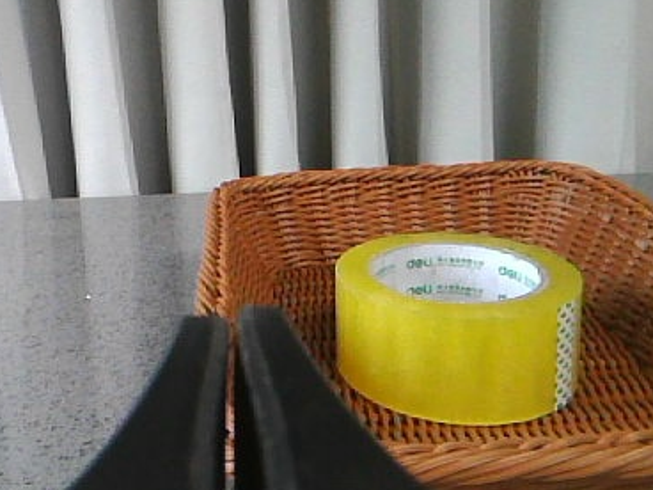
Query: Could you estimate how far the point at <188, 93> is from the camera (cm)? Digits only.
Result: 77.0
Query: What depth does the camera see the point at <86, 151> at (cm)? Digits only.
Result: 77.8
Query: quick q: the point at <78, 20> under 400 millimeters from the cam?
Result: Nope.
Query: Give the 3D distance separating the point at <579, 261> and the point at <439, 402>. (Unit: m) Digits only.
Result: 0.181
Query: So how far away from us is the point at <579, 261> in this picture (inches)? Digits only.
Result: 20.8
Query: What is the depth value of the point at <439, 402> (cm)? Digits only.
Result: 38.9
